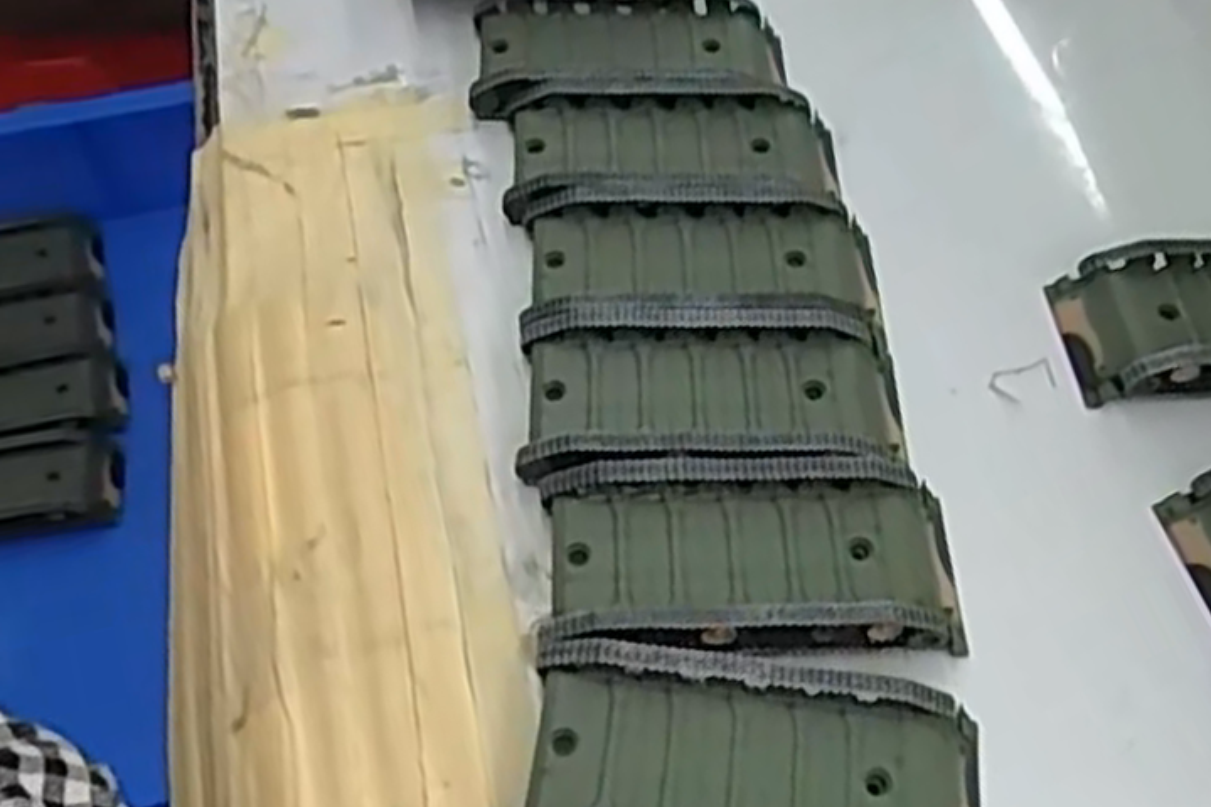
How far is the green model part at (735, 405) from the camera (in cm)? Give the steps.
Opposite edges: (530, 408), (897, 391)
True size ≈ 9.4 cm
Size in pixels = √((897 − 530)² + (408 − 391)²) = 367 px
Focal length ≈ 1250 px
Depth = focal length × true size / size in pixels = 1250 × 9.4 / 367 = 32.0 cm
